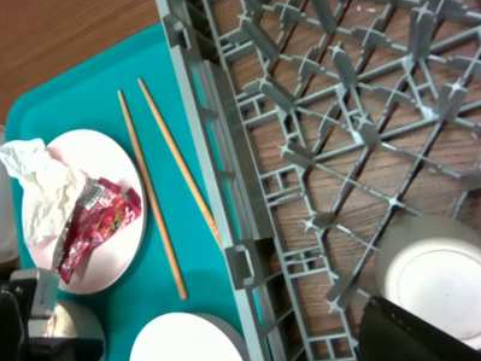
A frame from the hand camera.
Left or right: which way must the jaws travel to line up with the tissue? left
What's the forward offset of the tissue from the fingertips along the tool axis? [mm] about 346 millimeters
